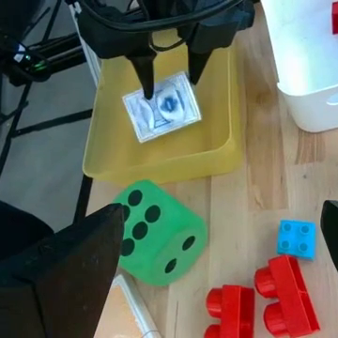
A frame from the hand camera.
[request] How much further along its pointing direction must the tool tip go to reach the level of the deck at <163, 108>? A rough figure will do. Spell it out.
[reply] thirty centimetres
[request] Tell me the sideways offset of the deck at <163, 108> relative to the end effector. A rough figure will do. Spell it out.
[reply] six centimetres left
